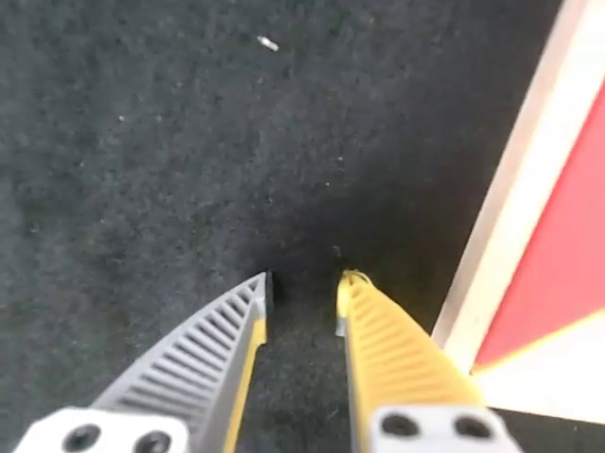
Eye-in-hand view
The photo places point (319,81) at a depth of 0.093 metres.
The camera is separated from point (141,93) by 0.094 metres.
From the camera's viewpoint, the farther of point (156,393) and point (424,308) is point (424,308).
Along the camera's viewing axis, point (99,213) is 0.104 metres out.
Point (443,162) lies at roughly 0.100 metres from the camera.
